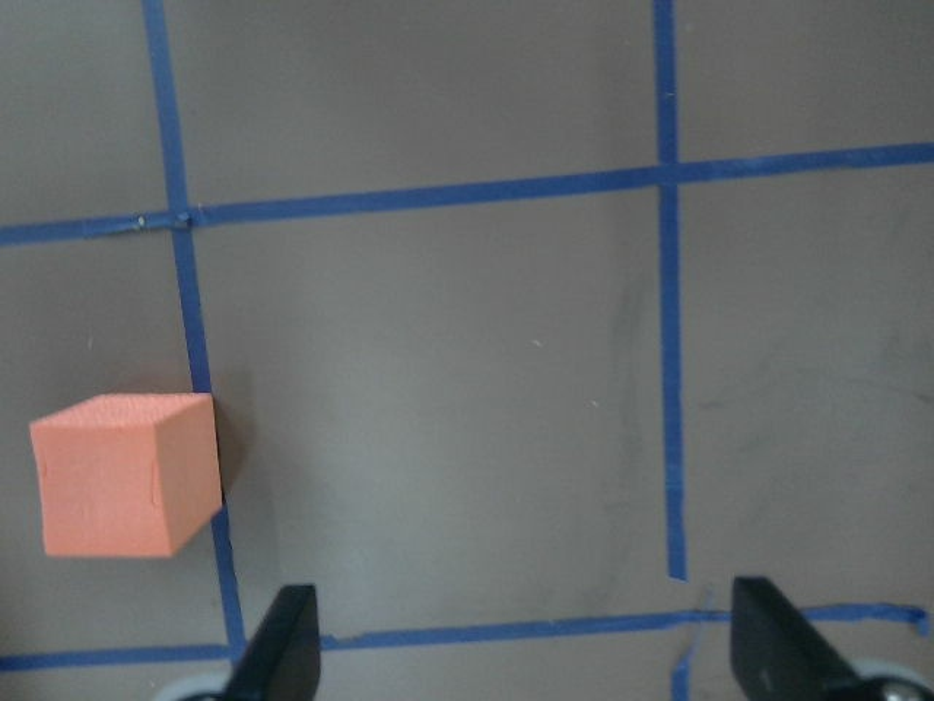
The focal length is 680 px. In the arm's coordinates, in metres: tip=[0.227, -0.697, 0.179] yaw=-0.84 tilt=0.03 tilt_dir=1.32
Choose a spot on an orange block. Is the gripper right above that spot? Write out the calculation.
Orange block: pixel (124, 460)
Spot straight below the gripper: (502, 433)
Offset right in the picture ≈ -0.167 m
Offset up in the picture ≈ 0.004 m
Picture right, in the arm's axes = (cos(yaw), sin(yaw)) = (cos(-0.84), sin(-0.84)) = (0.667, -0.745)
Picture up, in the arm's axes = (-sin(yaw), cos(yaw)) = (0.745, 0.667)
Move = offset right * picture right + offset up * picture up = -0.167 * (0.667, -0.745) + 0.004 * (0.745, 0.667) = (-0.108, 0.127) m
New position = tip + move = (0.227, -0.697) + (-0.108, 0.127) = (0.119, -0.570) m
Distance to move = sqrt((-0.108)^2 + 0.127^2) = 0.167 m
Lined up (within 0.02 m)? 0.167 >= 0.02, so no
